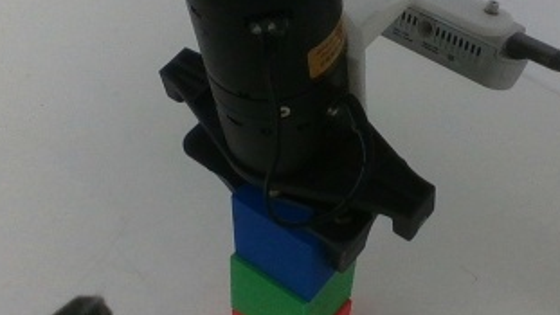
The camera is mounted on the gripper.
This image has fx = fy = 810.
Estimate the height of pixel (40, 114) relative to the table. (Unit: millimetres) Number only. 0
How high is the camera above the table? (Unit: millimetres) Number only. 448
